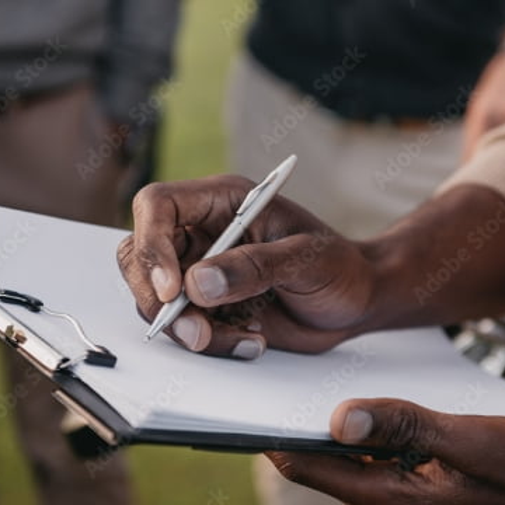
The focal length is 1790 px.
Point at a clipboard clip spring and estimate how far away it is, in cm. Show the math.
Pixel: (39, 307)
Edge pixels: (0, 289), (114, 364)
Apparent span = sqrt((114 - 0)^2 + (364 - 289)^2) = 136 px
Real span ≈ 6.0 cm
Distance = focal length * real span / apparent span = 1790 * 6.0 / 136 = 79.0 cm
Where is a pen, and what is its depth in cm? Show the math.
Pixel: (229, 236)
Edge pixels: (146, 341), (295, 155)
Apparent span = sqrt((295 - 146)^2 + (341 - 155)^2) = 238 px
Real span ≈ 11.5 cm
Distance = focal length * real span / apparent span = 1790 * 11.5 / 238 = 86.5 cm
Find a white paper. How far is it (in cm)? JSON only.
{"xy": [237, 385], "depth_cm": 82.0}
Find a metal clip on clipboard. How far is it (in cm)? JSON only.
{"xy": [37, 341], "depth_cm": 79.4}
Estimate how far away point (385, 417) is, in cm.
77.5
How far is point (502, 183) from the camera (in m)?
1.00
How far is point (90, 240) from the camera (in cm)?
89.8
